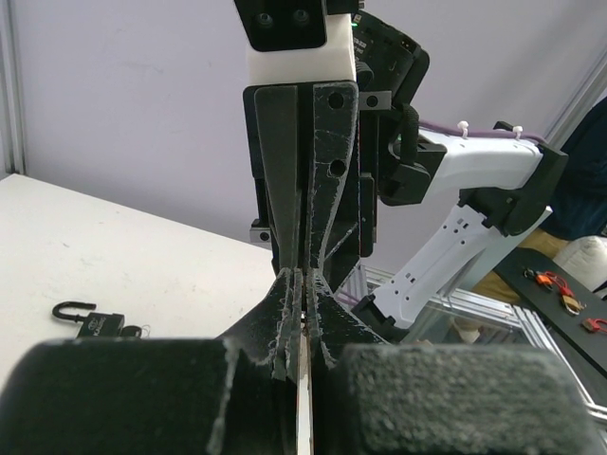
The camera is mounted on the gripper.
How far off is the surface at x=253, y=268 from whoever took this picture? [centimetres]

76.6 centimetres

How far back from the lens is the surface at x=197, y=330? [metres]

0.599 metres

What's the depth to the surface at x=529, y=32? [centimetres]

63.5 centimetres

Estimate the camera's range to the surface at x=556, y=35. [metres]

0.636 metres

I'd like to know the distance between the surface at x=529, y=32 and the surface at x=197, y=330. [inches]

29.7 inches

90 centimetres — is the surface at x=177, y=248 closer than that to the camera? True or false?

True

